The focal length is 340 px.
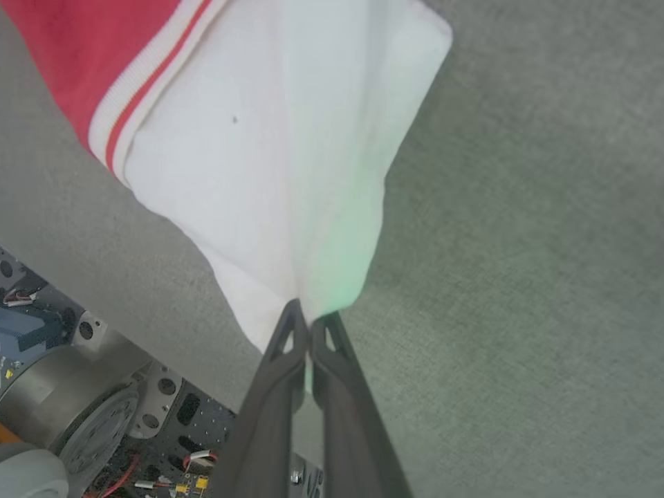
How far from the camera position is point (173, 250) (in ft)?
0.543

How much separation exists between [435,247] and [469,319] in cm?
3.4

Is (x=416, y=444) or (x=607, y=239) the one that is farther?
(x=416, y=444)

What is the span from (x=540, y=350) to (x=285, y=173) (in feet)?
0.401

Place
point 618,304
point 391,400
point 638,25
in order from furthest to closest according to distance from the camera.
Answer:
point 391,400 → point 618,304 → point 638,25

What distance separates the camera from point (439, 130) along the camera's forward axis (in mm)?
126

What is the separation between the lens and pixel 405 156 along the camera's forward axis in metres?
0.130

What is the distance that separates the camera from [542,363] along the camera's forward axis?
14.4 cm

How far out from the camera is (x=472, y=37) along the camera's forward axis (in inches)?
4.54

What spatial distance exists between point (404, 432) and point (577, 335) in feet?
0.280

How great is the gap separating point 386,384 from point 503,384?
4.8cm

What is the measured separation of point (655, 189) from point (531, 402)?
3.66 inches

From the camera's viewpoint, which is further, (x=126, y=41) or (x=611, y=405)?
(x=611, y=405)

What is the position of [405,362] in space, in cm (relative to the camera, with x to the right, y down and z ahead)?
(3.3, 5.1, 15.6)

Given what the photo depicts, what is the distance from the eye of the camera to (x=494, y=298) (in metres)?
0.140

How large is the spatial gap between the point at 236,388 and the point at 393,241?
119 millimetres

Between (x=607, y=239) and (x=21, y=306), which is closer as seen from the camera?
(x=607, y=239)

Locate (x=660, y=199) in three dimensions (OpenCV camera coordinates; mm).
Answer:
(109, -16, 119)

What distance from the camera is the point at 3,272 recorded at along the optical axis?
430 millimetres

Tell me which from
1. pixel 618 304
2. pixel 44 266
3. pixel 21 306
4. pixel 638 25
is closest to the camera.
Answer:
pixel 638 25

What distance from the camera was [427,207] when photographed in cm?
13.4

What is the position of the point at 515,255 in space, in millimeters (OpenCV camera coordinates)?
(69, 2, 134)

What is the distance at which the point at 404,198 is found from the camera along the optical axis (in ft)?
0.443
